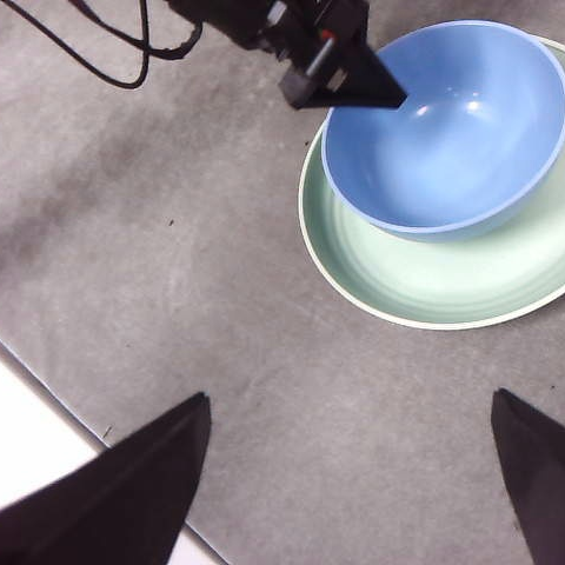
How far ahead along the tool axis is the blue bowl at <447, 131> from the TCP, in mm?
257 millimetres
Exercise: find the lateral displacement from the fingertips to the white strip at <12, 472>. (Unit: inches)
left 9.3 inches
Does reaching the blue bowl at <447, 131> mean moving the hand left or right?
right
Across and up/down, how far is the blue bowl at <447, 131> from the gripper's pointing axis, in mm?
right 63 millimetres and up 37 millimetres
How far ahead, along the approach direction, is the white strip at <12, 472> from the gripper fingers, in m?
0.194 metres
